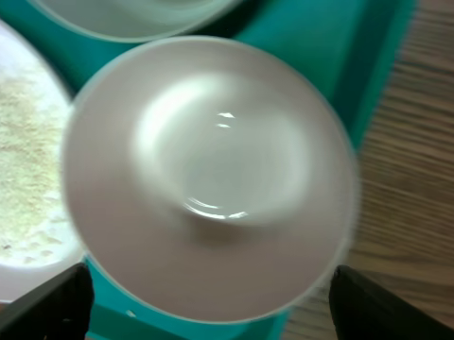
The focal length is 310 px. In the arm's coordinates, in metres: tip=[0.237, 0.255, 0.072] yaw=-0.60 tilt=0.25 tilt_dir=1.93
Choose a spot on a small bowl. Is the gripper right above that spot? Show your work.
Small bowl: pixel (131, 20)
Going straight down, the gripper lands at: (238, 195)
Error right in the image ≈ -0.047 m
Error up in the image ≈ 0.084 m
Image right, in the arm's axes = (cos(yaw), sin(yaw)) = (cos(-0.60), sin(-0.60)) = (0.825, -0.565)
Image up, in the arm's axes = (-sin(yaw), cos(yaw)) = (0.565, 0.825)
Move = error right × image right + error up × image up = -0.047 × (0.825, -0.565) + 0.084 × (0.565, 0.825) = (0.009, 0.096) m
New position = tip + move = (0.237, 0.255) + (0.009, 0.096) = (0.246, 0.351) m
Distance to move = √(0.009² + 0.096²) = 0.096 m
Lined up (within 0.02 m)? 0.096 ≥ 0.02, so no
